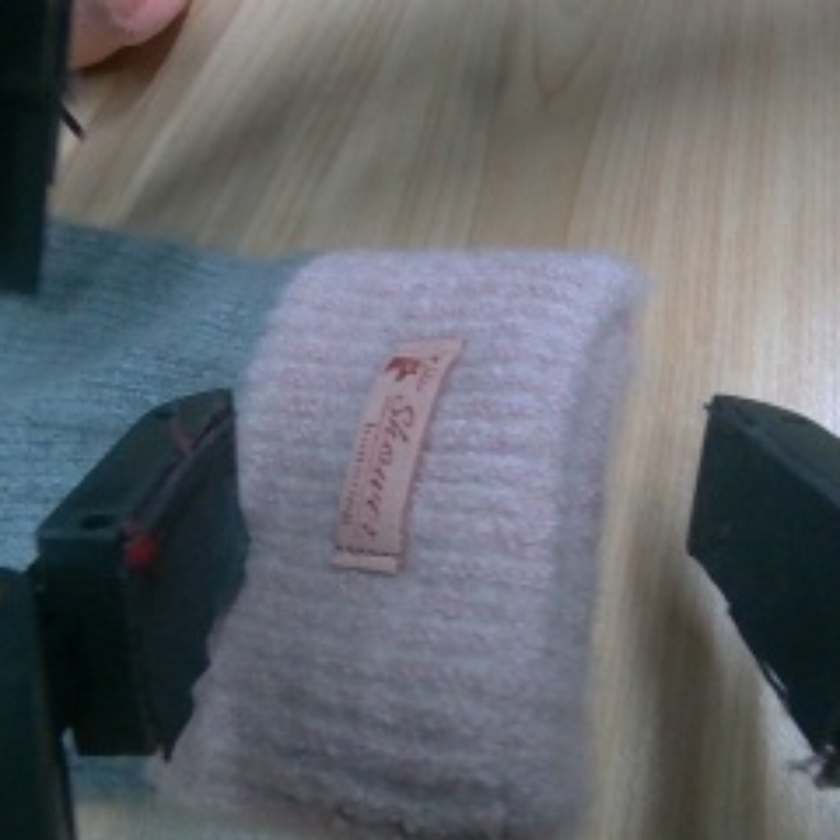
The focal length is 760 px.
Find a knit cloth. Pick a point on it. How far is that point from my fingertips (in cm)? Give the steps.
Where the fingertips would meet: at (463, 471), depth ≈ 11.4 cm
Knit cloth: at (386, 726), depth ≈ 10.0 cm
Forward = object depth - fingertip depth = 10.0 - 11.4 = -1.4 cm
Right of the fingertips ≈ -1.1 cm
Down from the fingertips ≈ 3.3 cm
Distance = √(forward² + right² + down²) = √((-1.4)² + (-1.1)² + 3.3²) = 3.7 cm
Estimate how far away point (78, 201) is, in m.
0.197
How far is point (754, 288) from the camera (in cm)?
13.5
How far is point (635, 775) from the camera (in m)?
0.103
